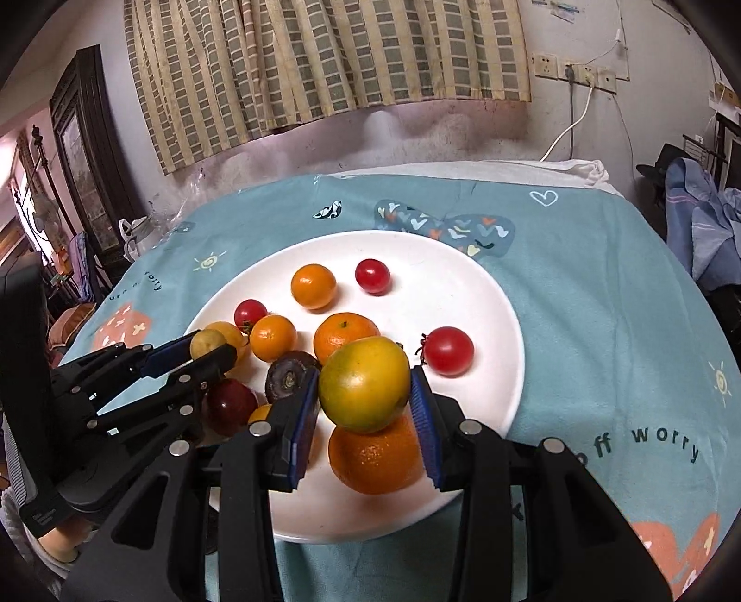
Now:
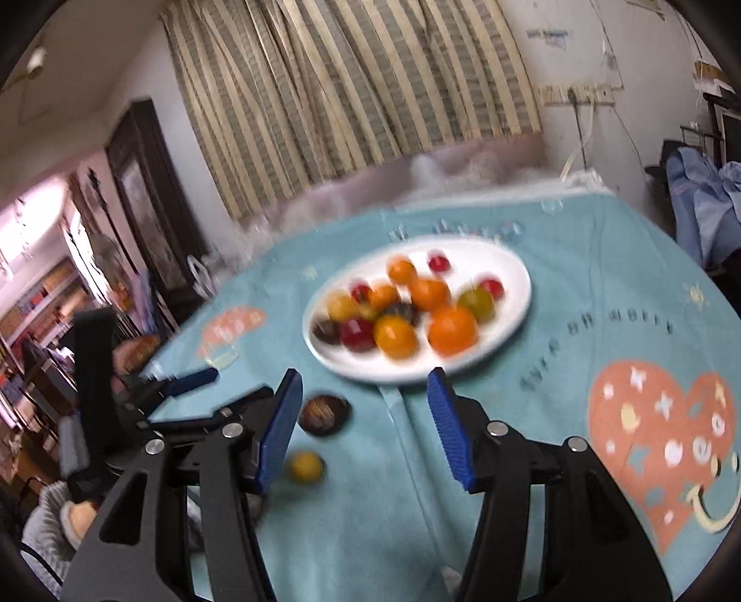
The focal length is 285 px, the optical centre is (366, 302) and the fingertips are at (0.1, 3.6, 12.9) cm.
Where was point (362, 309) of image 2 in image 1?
[245, 347]
